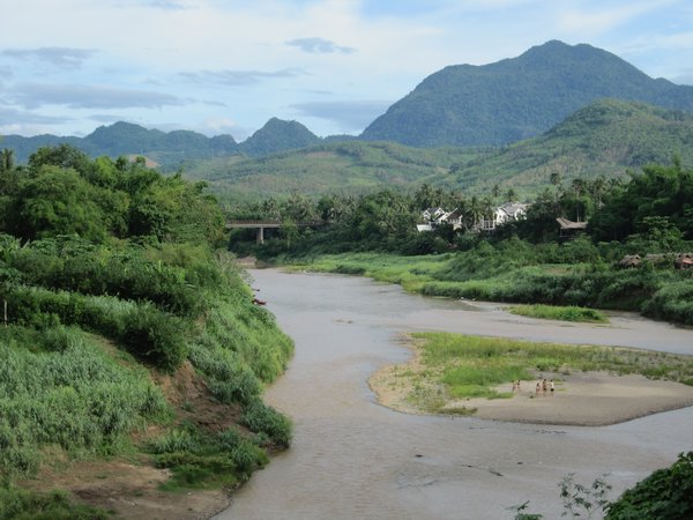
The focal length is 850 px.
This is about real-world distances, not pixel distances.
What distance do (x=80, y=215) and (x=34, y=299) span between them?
1161 inches

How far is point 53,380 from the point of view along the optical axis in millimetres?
22719

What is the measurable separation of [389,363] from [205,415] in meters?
18.9

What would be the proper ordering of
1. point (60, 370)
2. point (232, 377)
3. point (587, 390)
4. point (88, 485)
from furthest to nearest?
point (587, 390)
point (232, 377)
point (60, 370)
point (88, 485)

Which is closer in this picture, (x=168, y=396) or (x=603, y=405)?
(x=168, y=396)

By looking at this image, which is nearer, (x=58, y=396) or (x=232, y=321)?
(x=58, y=396)

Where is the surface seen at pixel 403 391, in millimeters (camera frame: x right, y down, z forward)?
(2447, 5612, 36250)

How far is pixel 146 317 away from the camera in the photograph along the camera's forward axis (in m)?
28.0

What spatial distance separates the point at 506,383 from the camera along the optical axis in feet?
123

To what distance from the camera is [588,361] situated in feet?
141

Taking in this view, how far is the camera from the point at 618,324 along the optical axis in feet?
201

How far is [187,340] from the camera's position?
31469 millimetres

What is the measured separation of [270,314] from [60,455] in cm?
2952

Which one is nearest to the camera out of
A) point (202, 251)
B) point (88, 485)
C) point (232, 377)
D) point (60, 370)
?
point (88, 485)

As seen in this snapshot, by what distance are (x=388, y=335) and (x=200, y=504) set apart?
35.7 metres

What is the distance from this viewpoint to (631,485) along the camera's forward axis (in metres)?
22.7

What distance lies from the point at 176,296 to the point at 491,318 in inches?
1469

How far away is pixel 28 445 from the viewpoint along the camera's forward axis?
19734 millimetres

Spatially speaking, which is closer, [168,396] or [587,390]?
[168,396]

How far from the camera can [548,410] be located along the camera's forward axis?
104ft

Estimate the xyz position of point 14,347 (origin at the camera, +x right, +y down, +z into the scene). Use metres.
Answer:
(-9.36, 2.46, 23.88)

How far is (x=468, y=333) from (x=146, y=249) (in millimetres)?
21751

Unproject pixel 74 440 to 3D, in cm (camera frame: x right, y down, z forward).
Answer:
(-682, 453, 2123)
